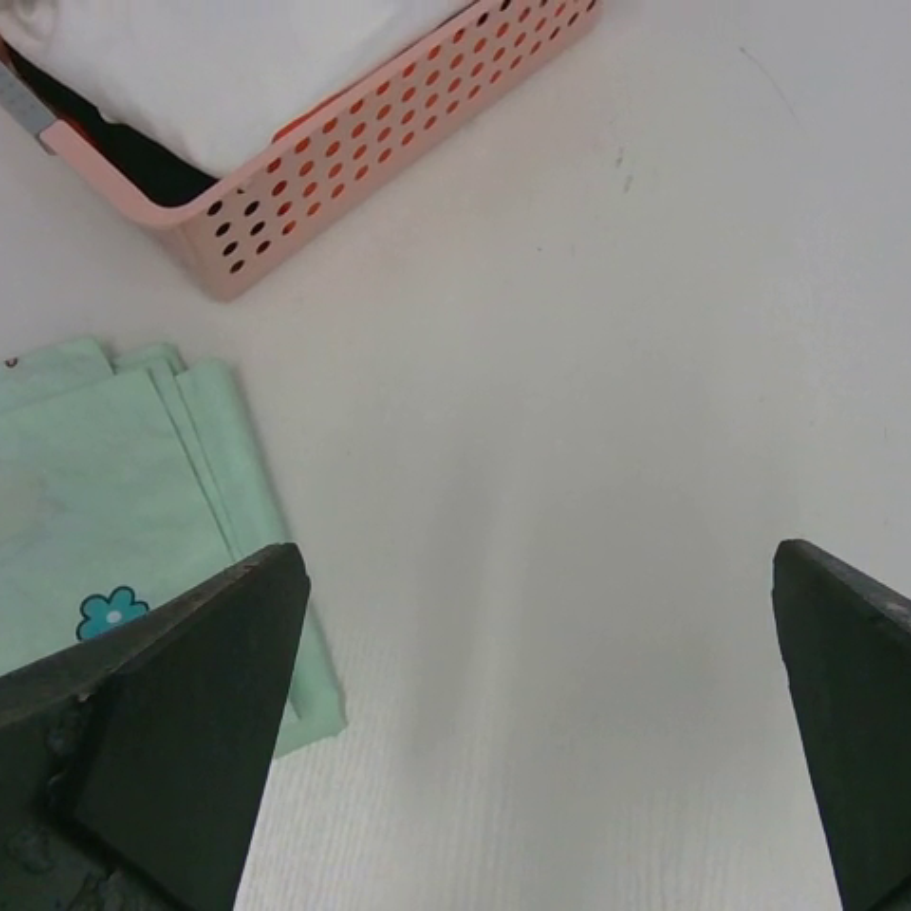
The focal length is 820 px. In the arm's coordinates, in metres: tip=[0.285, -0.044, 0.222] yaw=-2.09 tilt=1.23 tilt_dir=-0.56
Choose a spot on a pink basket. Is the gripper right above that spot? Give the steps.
Pink basket: pixel (276, 204)
Going straight down, the gripper lands at: (484, 671)
Gap right in the image: about -0.097 m
Gap up in the image: about 0.190 m
Image right, in the arm's axes = (cos(yaw), sin(yaw)) = (cos(-2.09), sin(-2.09)) = (-0.496, -0.868)
Image up, in the arm's axes = (-sin(yaw), cos(yaw)) = (0.868, -0.496)
Move = gap right * image right + gap up * image up = -0.097 * (-0.496, -0.868) + 0.190 * (0.868, -0.496) = (0.213, -0.010) m
Target = tip + move = (0.285, -0.044) + (0.213, -0.010) = (0.498, -0.054) m
Length of the move = sqrt(0.213^2 + (-0.010)^2) = 0.213 m
Lined up (within 0.02 m)? 0.213 >= 0.02, so no
